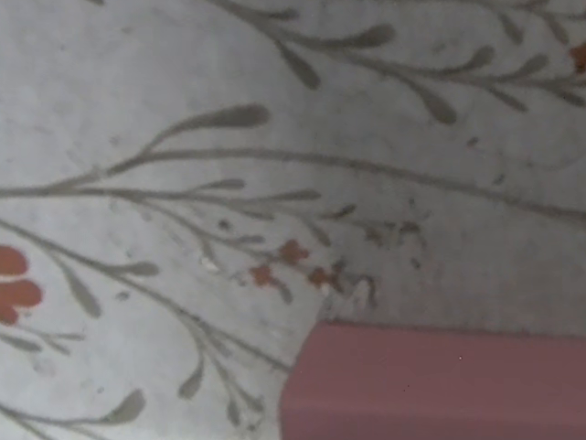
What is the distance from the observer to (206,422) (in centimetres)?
11.7

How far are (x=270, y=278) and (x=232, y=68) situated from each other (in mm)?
30

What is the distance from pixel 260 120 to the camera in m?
0.086

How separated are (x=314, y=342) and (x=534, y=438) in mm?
34

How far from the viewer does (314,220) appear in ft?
0.298

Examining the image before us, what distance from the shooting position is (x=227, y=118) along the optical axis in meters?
0.088

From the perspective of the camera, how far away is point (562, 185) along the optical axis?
75 mm

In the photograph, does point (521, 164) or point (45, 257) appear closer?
point (521, 164)

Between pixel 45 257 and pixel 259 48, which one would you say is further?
pixel 45 257

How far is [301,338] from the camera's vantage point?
10.2 centimetres

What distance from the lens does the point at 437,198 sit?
0.083m

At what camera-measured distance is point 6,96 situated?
3.84 inches

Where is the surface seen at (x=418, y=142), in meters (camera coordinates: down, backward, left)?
(-0.009, -0.080, -0.016)

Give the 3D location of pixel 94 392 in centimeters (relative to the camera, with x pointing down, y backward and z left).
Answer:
(2.5, -12.1, 2.9)

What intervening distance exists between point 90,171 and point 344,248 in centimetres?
3.6

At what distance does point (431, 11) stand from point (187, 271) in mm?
52

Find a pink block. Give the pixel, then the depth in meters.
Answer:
(509, 434), 0.080 meters

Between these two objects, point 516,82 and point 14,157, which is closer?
point 516,82
